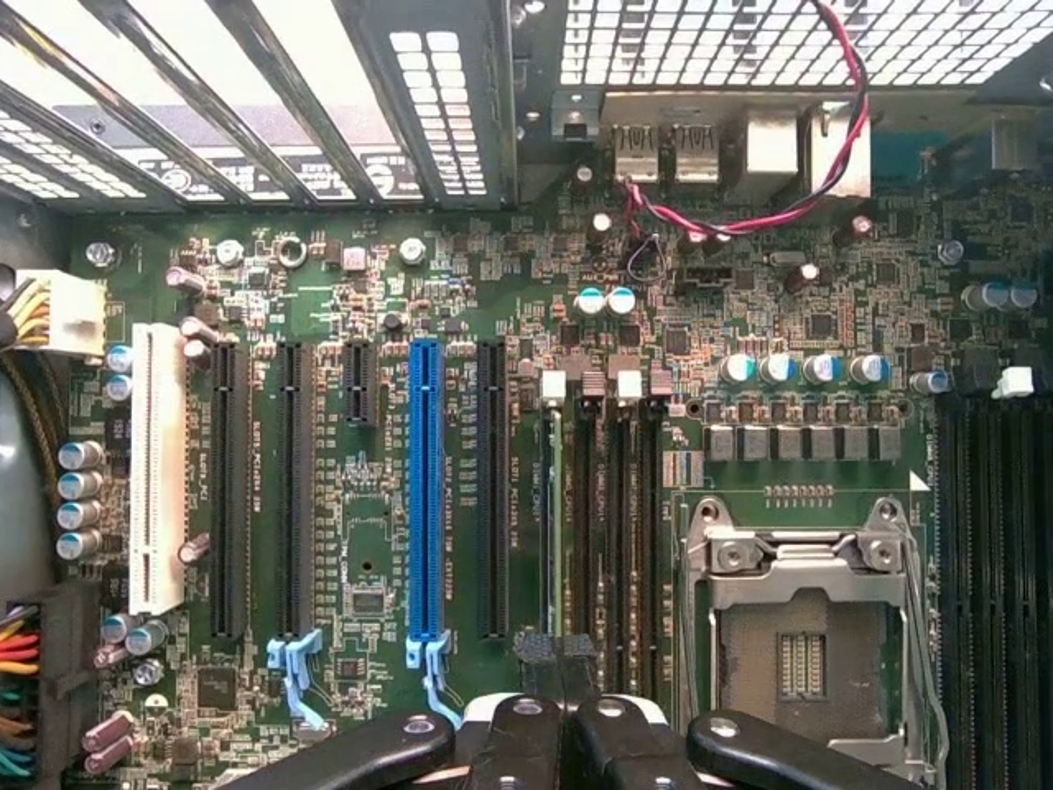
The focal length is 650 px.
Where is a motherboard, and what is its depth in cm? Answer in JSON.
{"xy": [433, 448], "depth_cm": 19.7}
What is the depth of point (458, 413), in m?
0.204
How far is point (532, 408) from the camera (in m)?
0.204
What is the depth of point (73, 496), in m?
0.196
